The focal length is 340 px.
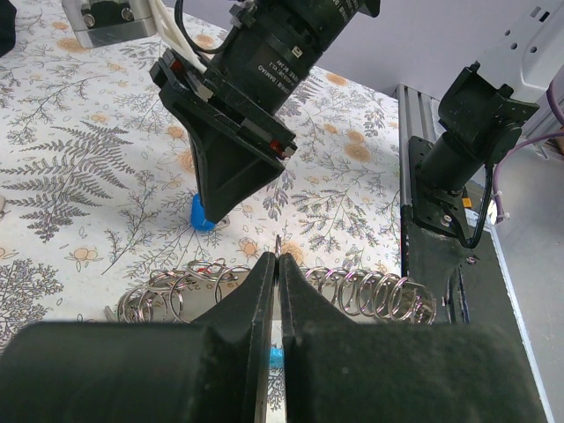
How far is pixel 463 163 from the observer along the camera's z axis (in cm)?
41.1

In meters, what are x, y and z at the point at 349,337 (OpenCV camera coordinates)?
(0.006, 0.012, 0.033)

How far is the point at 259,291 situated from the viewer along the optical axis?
98 millimetres

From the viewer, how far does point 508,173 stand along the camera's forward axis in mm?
560

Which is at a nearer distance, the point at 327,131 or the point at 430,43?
the point at 327,131

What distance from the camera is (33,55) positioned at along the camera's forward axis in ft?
1.329

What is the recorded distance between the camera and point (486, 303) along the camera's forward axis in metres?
0.344

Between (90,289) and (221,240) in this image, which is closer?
(90,289)

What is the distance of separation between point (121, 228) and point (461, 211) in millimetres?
388

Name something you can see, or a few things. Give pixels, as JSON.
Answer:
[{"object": "keyring", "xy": [361, 293]}]

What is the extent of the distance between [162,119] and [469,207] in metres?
0.409

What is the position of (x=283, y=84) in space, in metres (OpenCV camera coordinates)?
(-0.001, -0.086, 0.223)

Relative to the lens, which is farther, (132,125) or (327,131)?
(327,131)

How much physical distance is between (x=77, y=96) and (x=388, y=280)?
0.384 meters

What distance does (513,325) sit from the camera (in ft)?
1.094

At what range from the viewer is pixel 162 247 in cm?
28.4

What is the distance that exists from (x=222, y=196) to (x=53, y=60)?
0.323 metres

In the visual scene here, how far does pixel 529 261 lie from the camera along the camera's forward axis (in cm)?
41.4
